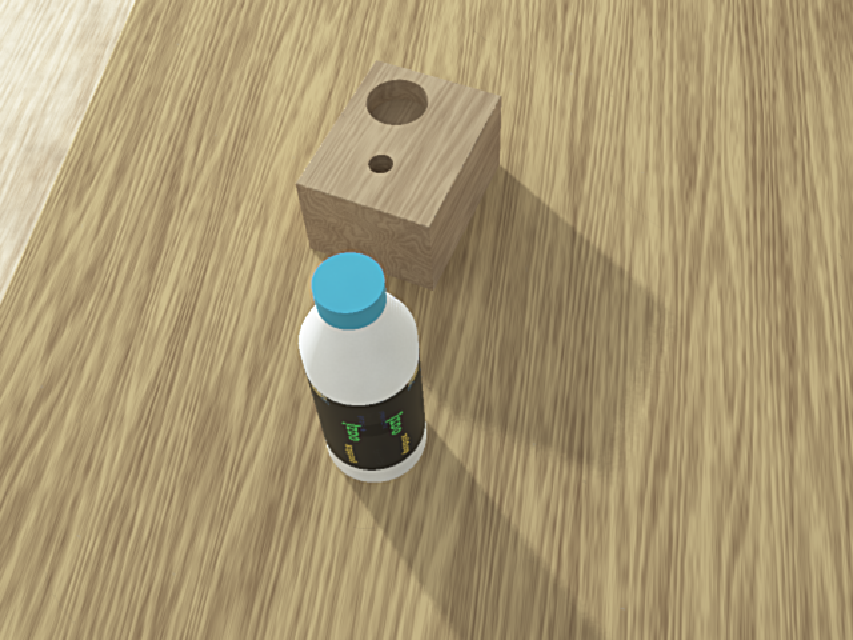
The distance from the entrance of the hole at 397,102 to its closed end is 1.6 cm.
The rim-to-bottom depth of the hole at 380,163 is 1.3 cm.
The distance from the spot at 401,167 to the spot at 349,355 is 16.3 cm.
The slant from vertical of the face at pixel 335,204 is 1°.
